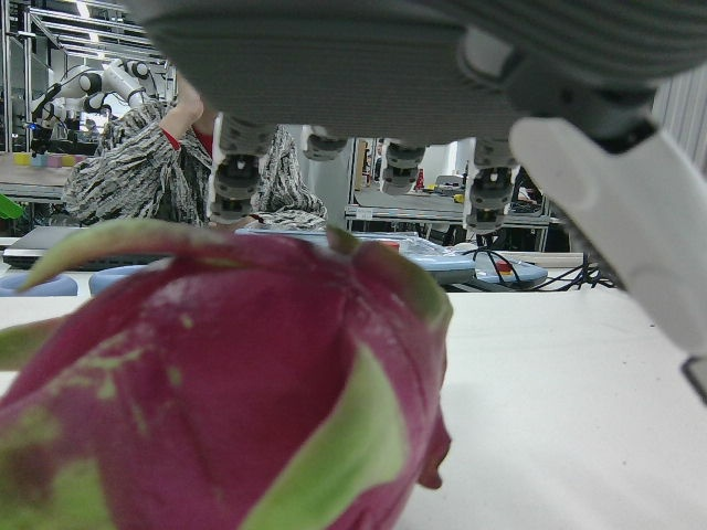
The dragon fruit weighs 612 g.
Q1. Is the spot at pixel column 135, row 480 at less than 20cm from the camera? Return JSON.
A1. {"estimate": true}

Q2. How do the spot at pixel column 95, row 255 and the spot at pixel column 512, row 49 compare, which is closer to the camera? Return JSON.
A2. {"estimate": "spot at pixel column 512, row 49"}

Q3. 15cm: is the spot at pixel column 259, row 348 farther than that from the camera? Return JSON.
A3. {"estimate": false}

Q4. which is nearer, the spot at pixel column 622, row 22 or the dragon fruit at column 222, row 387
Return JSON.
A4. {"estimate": "spot at pixel column 622, row 22"}

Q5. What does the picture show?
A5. A pink and green dragon fruit sits on a white table beneath a robotic hand, with a person and lab equipment in the background.

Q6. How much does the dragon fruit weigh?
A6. 612 g

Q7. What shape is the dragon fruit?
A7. It is rounded, with pointed leafy scales sticking out.

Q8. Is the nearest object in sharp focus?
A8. No, the object closest to the camera looks somewhat blurry.

